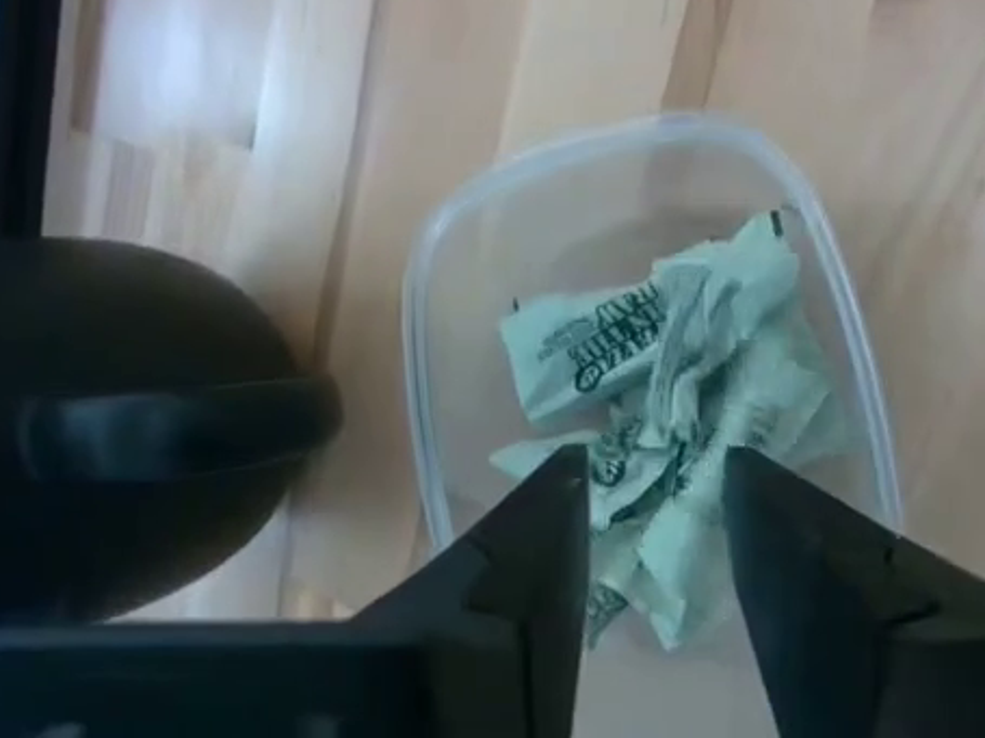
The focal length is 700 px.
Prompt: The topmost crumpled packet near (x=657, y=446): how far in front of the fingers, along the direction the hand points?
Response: 44 mm.

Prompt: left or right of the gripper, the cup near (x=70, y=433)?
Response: Left.

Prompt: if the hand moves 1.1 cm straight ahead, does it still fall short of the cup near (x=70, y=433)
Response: Yes.

